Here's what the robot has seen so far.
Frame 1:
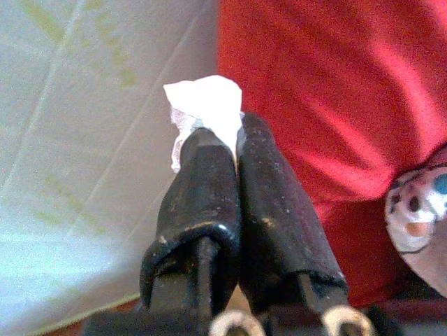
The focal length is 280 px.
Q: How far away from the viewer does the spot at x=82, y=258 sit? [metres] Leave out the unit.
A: 0.509
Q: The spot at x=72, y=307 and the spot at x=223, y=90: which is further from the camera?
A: spot at x=72, y=307
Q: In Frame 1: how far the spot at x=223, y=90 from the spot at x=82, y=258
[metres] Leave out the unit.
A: 0.534
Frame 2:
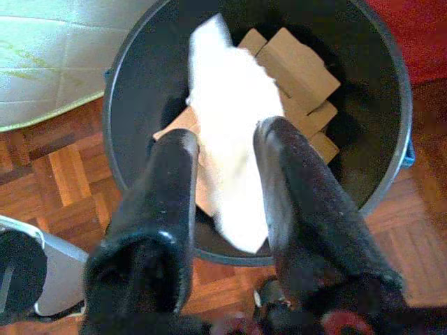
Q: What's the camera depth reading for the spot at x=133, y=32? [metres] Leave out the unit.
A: 0.290
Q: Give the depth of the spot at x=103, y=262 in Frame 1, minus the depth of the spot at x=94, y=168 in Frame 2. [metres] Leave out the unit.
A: -0.123
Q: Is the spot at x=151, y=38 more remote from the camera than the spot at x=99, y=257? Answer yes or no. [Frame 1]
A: no
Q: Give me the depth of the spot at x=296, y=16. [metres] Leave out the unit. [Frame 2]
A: 0.300
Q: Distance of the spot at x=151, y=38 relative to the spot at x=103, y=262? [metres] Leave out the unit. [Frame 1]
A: 0.451
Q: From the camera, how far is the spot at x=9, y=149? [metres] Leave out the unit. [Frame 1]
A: 0.302
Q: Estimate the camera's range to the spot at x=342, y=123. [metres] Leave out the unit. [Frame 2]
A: 0.327
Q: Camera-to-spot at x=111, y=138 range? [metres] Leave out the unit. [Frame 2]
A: 0.297
